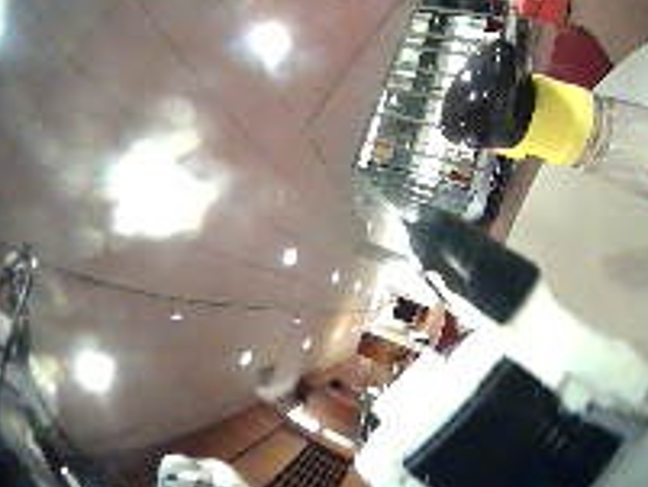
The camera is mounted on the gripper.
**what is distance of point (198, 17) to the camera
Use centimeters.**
Roughly 137.9 cm.

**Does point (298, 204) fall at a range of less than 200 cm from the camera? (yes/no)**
No

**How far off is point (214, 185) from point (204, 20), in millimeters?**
They're about 1487 mm apart.

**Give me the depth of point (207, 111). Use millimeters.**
The camera is 1913 mm from point (207, 111).

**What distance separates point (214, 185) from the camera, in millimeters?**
2315 mm.

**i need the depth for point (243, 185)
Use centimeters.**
Roughly 259.9 cm from the viewpoint.

